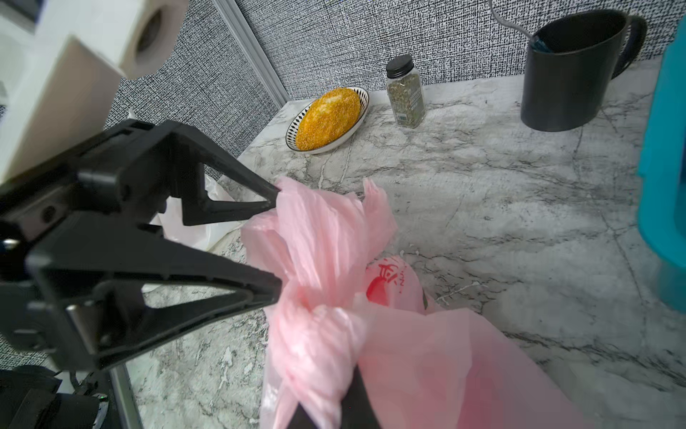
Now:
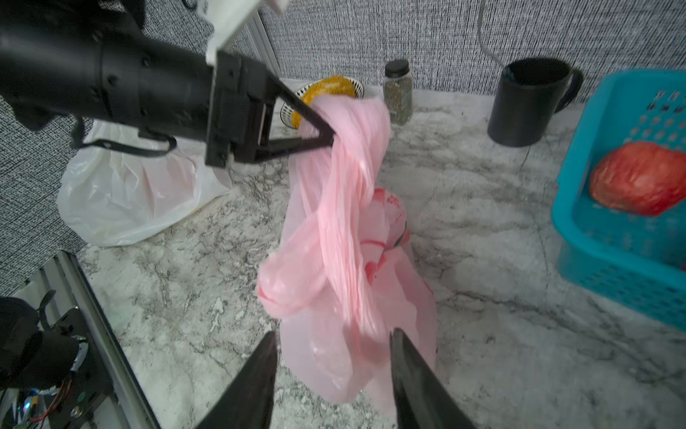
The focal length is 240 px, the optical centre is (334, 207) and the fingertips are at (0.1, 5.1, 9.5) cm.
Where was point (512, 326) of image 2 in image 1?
[598, 386]
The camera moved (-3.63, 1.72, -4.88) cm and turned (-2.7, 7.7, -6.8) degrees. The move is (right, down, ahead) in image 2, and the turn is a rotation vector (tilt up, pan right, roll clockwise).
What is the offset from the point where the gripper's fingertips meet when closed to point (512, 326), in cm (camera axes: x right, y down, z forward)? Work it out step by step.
Match in image 1: (598, 386)
Lens distortion: small
Without the rotation = (598, 386) rotated by (2.7, -7.7, 6.8) degrees = (511, 374)
Parallax in y = 374 - 326 = 48 px
Pixels from centre = 374 - 207 = 167 px
Depth = (focal length * move down - pixels from centre * move ahead) / parallax = (240 * 1.72 - 167 * (-4.88)) / 48 = (412.8 - (-814.96)) / 48 = 1227.76 / 48 = 25.6 cm
Right of the camera ≈ 19.1 cm
Down from the camera ≈ 11.8 cm
From the fingertips = (right, down, depth) - fingertips = (19.1, 11.8, 25.6) - (0.1, 5.1, 9.5) = (19.0, 6.7, 16.1) cm
Between the fingers? no
